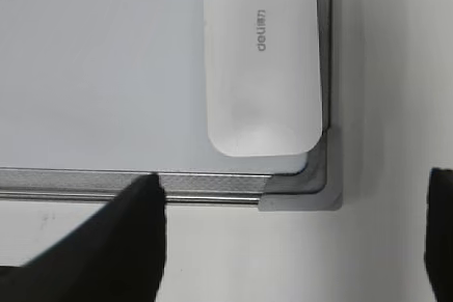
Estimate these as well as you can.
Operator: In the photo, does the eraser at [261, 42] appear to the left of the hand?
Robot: Yep.
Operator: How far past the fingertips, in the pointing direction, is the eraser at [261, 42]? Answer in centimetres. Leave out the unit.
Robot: 18
